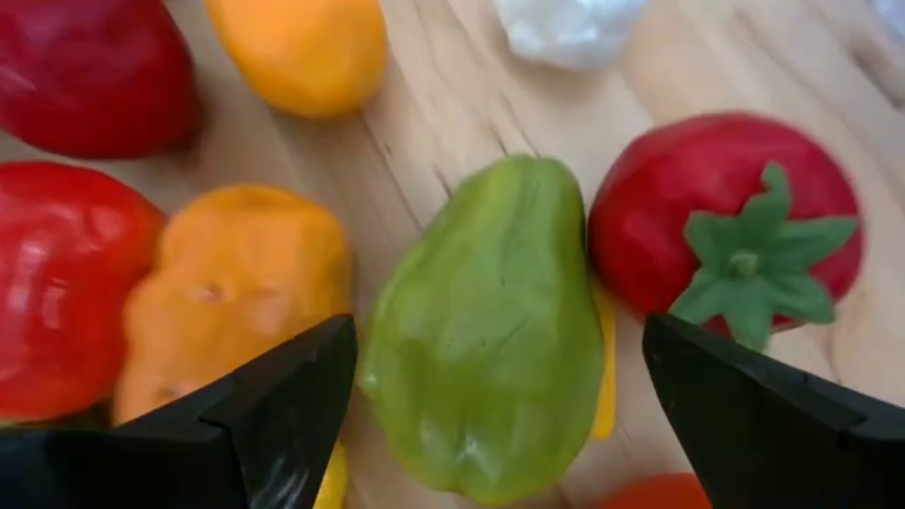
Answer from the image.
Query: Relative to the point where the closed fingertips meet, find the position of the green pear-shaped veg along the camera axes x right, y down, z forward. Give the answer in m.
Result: (-0.004, 0.007, 0.003)
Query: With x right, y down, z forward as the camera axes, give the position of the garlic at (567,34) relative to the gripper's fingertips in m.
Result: (0.026, -0.093, 0.043)
